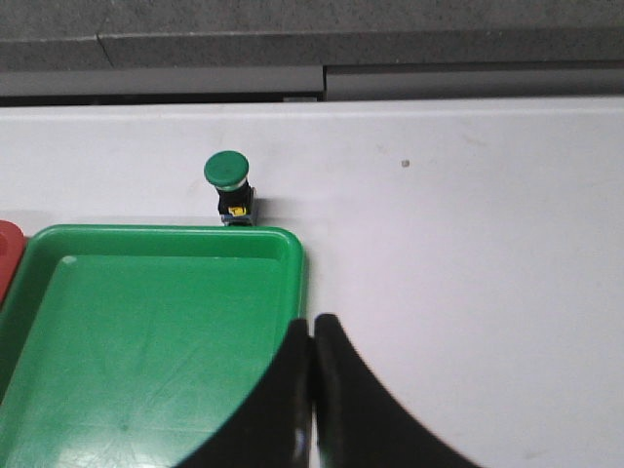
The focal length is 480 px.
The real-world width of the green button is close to 37 millimetres.
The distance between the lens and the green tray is 407 millimetres.
